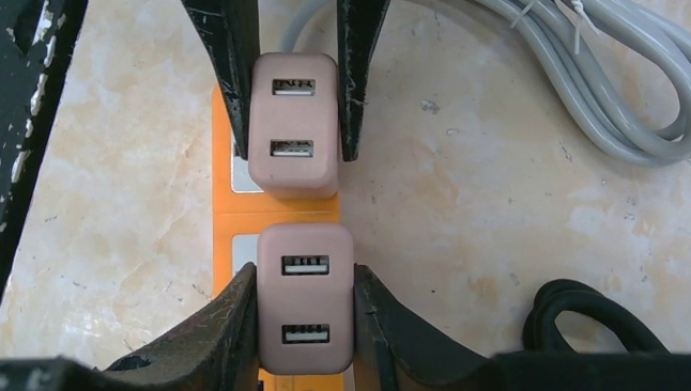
- depth reading for the spot at pixel (67, 246): 20cm
- distance camera to the spot at pixel (300, 162): 13cm
- line length the spot at pixel (223, 209) to the spot at pixel (300, 162): 6cm
- distant one of the spot at pixel (110, 324), the spot at pixel (354, 138): the spot at pixel (110, 324)
- the spot at pixel (451, 319) depth estimate: 20cm
- viewer distance to the spot at pixel (223, 209): 17cm
